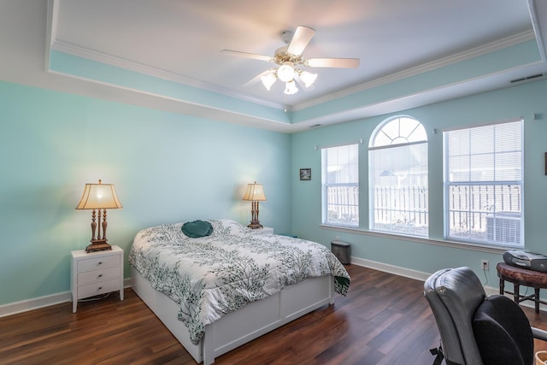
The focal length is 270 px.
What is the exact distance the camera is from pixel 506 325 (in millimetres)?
1404

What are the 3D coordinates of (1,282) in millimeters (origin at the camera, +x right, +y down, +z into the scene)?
(-2839, 1043, 2818)

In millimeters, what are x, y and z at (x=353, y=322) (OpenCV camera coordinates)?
(787, 1381, 2662)

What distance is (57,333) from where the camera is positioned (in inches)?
96.7

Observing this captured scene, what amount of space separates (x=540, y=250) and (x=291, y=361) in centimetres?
299

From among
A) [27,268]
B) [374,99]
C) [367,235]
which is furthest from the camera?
[367,235]

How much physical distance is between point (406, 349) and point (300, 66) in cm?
306

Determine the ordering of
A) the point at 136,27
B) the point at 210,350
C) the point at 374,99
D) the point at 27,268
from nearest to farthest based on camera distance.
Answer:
the point at 210,350
the point at 136,27
the point at 27,268
the point at 374,99

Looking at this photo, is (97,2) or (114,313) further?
(114,313)

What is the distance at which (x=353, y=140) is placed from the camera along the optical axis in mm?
4688

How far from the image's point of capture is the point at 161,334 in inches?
96.7

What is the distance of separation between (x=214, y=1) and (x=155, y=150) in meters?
2.32

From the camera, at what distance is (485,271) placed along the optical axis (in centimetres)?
331

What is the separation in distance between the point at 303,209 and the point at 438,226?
2.45 m

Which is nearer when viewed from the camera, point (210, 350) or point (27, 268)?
point (210, 350)

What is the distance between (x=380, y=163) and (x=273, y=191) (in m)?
2.06

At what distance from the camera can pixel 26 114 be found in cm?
296

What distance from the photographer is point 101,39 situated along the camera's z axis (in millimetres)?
2646

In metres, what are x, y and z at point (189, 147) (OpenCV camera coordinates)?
(-1.30, -0.54, 4.18)

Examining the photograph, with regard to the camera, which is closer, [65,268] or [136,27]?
[136,27]

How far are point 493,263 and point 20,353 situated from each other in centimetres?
481

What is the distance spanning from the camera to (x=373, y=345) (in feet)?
7.50

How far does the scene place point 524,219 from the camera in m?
3.05
